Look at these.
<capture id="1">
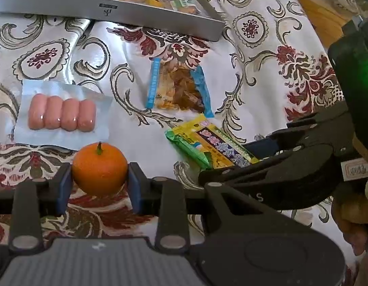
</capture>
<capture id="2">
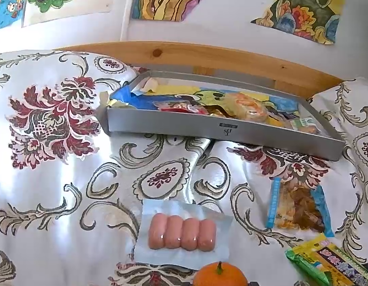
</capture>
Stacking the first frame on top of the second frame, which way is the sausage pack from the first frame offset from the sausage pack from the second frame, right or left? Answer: left
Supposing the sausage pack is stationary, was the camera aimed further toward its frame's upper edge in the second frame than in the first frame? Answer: yes
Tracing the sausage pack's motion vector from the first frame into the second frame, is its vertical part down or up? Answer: down
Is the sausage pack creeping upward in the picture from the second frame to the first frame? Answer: yes
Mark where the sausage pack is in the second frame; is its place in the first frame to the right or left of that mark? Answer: left
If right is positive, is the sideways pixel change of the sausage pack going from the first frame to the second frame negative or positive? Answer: positive
